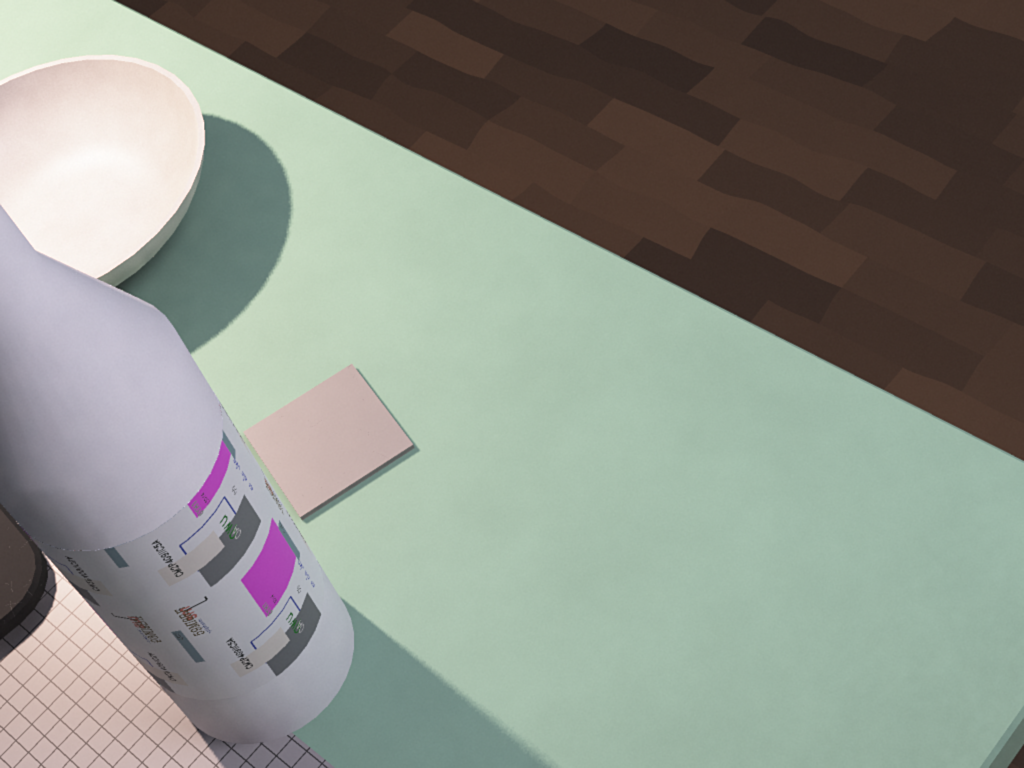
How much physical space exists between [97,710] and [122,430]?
0.214 meters

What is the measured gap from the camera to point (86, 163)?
0.853m

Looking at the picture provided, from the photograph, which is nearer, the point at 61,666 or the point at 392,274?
the point at 61,666

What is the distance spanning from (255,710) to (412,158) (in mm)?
307

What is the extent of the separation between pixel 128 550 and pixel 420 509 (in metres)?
0.184

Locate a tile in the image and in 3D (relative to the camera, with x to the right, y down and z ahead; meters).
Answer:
(328, 441), at (-0.080, 0.025, 0.715)

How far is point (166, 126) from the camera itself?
833 millimetres

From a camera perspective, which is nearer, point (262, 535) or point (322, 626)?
point (262, 535)

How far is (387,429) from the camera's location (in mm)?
712

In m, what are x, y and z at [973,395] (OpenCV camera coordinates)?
(0.408, 0.010, 1.454)

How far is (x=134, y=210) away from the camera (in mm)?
826

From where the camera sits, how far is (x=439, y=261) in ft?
2.515

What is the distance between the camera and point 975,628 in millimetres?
603

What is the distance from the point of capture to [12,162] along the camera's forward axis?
853mm

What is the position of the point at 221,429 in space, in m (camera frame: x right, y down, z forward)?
(-0.095, 0.015, 0.538)

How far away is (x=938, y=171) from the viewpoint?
1612 millimetres

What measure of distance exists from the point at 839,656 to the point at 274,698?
21.1cm

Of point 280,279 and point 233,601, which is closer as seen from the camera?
point 233,601
